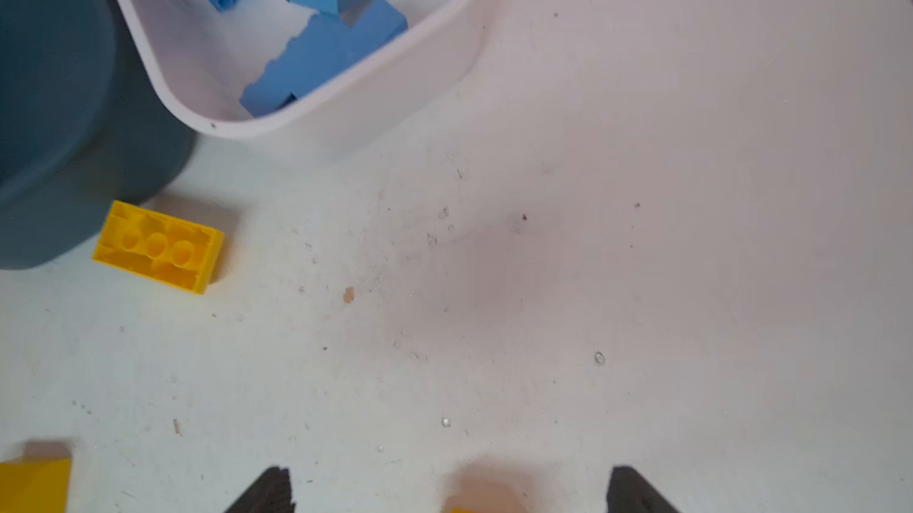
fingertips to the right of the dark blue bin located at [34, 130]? Yes
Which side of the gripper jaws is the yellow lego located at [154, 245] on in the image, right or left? Left
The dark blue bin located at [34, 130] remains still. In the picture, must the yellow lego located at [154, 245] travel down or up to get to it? Up
